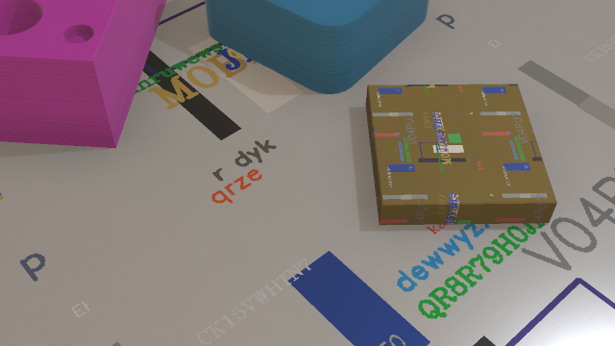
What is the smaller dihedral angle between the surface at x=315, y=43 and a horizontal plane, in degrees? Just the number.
90
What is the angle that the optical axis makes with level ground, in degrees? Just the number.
48
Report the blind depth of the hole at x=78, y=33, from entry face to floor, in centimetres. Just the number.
0.8
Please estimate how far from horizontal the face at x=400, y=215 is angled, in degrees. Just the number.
90
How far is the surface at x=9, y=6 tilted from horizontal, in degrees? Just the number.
90
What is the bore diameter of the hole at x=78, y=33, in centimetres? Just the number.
1.9
